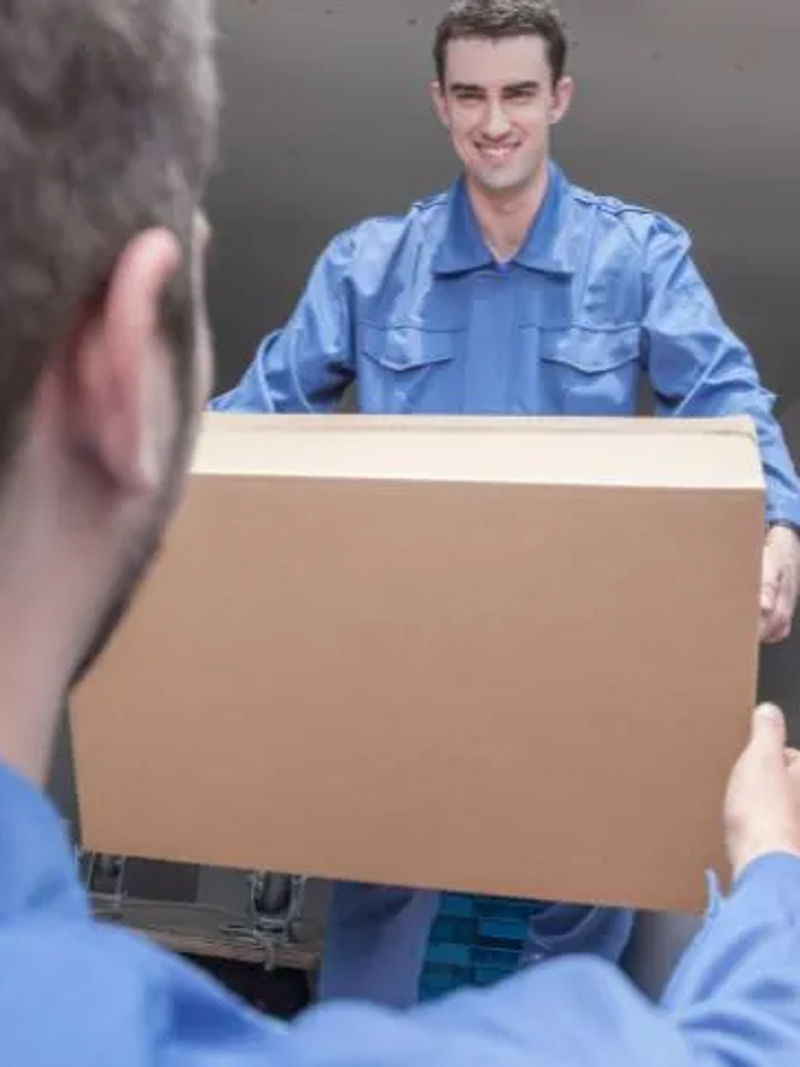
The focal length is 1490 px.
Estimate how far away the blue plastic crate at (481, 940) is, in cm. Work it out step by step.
Endpoints: (420, 1000), (543, 906)
Actual size ~ 17.2 cm
Apparent size = sqrt((543 - 420)**2 + (1000 - 906)**2) = 155 px
Depth = focal length * actual size / apparent size = 1490 * 17.2 / 155 = 165.3 cm
